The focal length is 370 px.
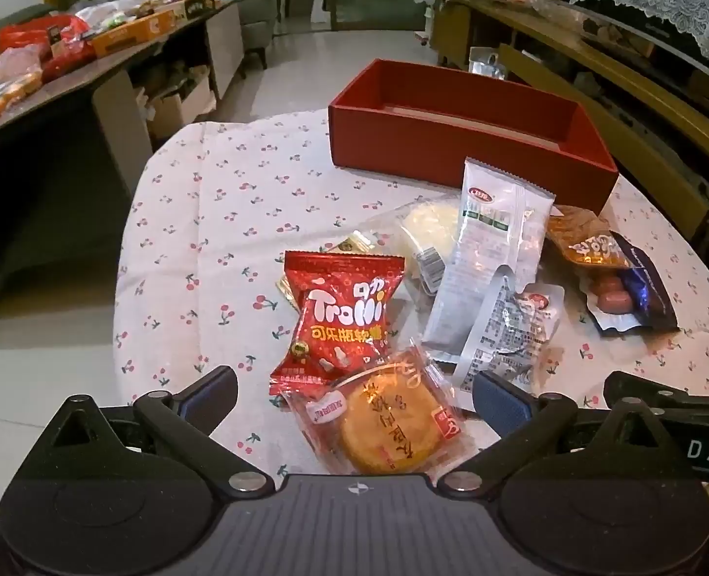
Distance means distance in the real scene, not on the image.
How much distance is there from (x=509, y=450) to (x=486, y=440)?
0.14 meters

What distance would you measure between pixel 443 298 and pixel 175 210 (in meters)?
0.26

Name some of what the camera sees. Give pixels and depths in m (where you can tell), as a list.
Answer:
- long dark table (55,101)
- empty red box (461,155)
- tall white packet (486,258): 0.220 m
- red Trolli bag (342,319): 0.223 m

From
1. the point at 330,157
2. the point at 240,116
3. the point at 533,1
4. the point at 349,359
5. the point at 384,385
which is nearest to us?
the point at 384,385

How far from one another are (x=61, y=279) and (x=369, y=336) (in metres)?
0.79

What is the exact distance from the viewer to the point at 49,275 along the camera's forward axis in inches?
25.27

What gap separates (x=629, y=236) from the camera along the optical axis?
1.023ft

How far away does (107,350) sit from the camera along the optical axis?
53.0cm

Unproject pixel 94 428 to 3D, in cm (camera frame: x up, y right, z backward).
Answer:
(-3.3, -6.1, -6.5)

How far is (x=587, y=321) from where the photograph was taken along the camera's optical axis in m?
0.25

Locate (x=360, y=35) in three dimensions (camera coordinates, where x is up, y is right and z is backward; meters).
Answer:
(1.667, 0.033, -2.006)

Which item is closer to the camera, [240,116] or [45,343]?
[45,343]

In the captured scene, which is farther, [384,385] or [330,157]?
[330,157]

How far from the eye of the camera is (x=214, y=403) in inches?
4.44

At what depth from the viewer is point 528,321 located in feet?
0.64

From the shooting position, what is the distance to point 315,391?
19.7 cm

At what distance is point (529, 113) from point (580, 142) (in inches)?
3.32

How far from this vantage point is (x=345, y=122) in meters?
0.32
